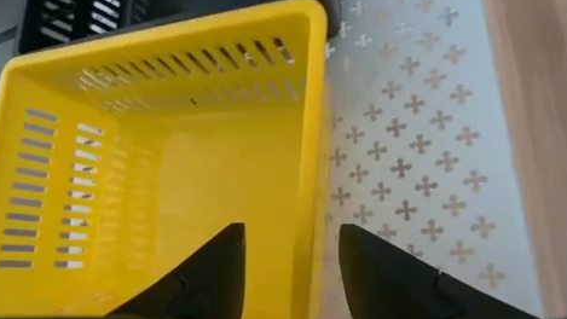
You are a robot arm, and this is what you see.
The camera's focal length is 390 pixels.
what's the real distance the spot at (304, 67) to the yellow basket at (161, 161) It comes to 9.3 centimetres.
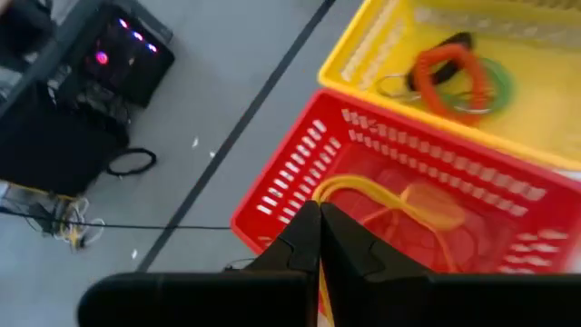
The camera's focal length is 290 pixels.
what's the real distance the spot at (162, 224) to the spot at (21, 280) It comes to 132.7 centimetres.
